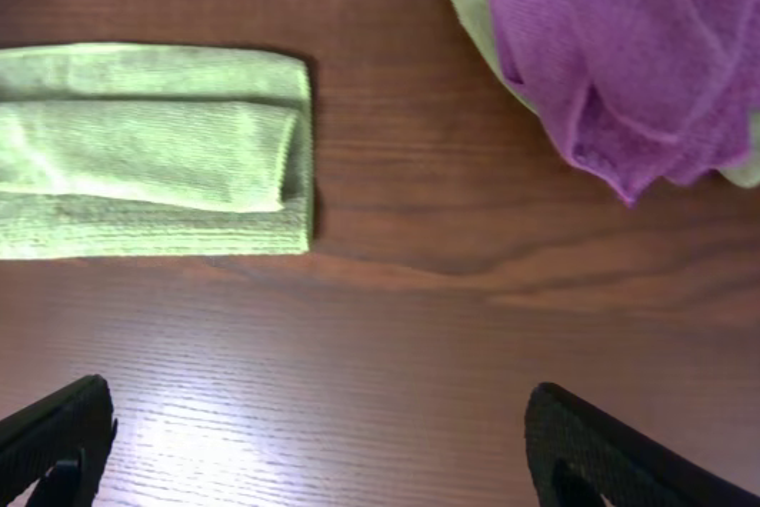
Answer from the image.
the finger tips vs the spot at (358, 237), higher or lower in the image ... lower
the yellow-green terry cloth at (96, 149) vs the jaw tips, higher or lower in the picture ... higher
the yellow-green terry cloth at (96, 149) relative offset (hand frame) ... left: 13 cm; up: 1 cm; forward: 19 cm
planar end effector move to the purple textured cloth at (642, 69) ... right: 12 cm; up: 6 cm
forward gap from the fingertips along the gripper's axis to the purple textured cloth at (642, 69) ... 12 cm
